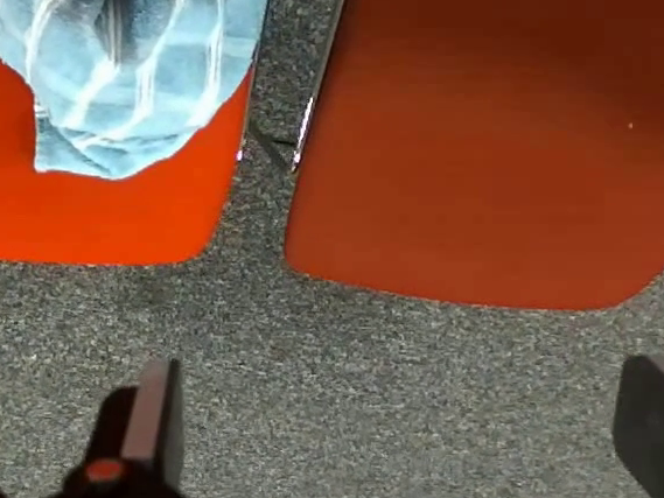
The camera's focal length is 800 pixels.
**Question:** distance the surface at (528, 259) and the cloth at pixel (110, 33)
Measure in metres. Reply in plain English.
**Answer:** Just about 0.50 metres.

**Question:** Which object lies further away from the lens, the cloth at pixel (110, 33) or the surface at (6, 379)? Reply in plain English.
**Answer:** The surface at (6, 379) is deeper.

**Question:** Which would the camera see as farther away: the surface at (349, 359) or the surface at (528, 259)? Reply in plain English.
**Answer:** The surface at (349, 359) is the more distant one.

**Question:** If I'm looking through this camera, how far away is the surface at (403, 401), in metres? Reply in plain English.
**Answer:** Around 1.57 metres.

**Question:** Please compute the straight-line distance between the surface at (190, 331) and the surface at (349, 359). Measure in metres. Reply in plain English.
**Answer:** It comes to 0.30 metres.

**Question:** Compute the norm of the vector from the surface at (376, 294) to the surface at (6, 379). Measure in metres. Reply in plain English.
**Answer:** Close to 0.67 metres.

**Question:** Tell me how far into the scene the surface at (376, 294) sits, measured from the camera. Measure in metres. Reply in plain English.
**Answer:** Somewhere near 1.42 metres.

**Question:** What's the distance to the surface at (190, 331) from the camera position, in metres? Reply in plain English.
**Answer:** I'd estimate 1.38 metres.

